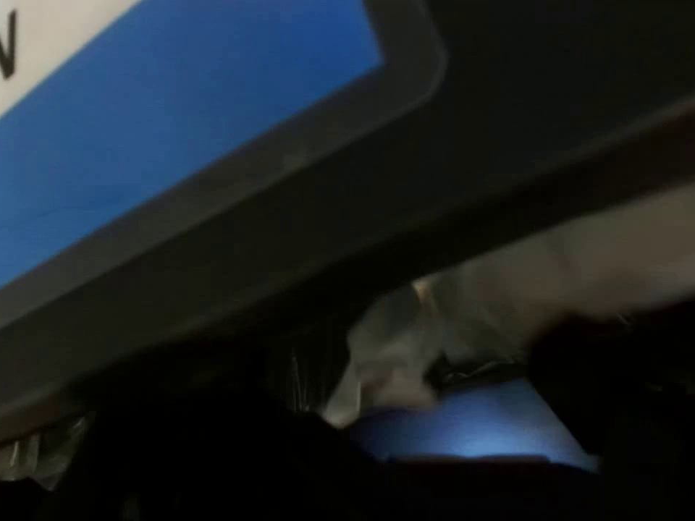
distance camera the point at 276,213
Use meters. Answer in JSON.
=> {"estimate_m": 0.080}
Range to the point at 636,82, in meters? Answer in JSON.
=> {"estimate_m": 0.064}
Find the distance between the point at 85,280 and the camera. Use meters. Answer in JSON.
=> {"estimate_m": 0.094}
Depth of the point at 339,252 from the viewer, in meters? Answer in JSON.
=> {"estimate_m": 0.076}
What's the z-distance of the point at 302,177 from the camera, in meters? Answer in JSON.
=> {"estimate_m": 0.079}
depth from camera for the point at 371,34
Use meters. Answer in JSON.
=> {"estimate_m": 0.079}
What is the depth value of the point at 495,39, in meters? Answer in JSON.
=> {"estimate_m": 0.071}
